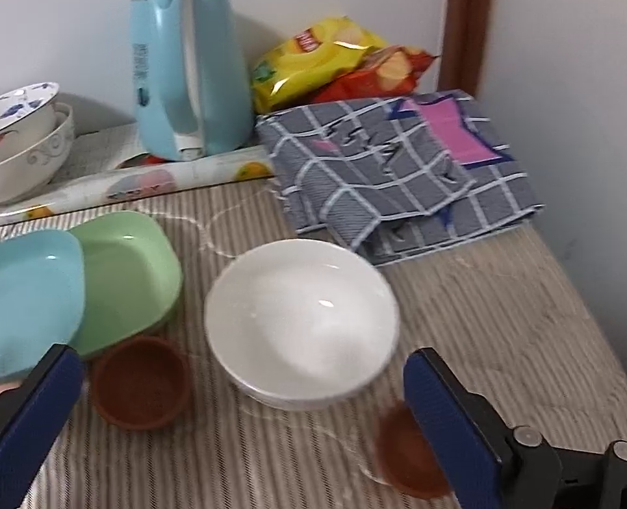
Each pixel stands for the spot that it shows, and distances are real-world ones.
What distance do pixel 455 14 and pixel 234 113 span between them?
40.4 centimetres

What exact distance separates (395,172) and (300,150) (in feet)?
0.326

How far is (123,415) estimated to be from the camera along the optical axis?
0.754 feet

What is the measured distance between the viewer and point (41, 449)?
2.81 inches

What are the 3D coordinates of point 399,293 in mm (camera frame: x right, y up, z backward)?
(74, -33, -337)

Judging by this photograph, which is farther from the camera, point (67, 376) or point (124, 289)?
point (124, 289)

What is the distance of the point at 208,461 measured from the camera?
233mm

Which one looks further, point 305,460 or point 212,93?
point 212,93

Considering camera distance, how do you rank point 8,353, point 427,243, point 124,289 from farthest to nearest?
point 427,243 > point 124,289 > point 8,353

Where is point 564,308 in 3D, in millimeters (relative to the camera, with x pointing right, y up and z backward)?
(248, -54, -333)

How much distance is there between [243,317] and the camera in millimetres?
272

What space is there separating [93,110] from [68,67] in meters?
0.078

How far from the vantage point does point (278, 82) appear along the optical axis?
17.85 inches

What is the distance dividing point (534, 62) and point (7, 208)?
70.7 cm

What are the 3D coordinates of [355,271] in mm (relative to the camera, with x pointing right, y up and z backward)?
(30, -12, -281)

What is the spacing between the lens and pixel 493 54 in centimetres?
53.2

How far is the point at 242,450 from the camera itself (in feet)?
0.790

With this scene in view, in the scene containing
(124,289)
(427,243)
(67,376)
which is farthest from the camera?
(427,243)

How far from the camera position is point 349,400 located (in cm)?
27.1

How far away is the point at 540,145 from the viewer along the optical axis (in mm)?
496

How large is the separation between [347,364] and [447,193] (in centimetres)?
20.7

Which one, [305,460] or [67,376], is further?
[305,460]

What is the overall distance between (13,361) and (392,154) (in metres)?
0.390
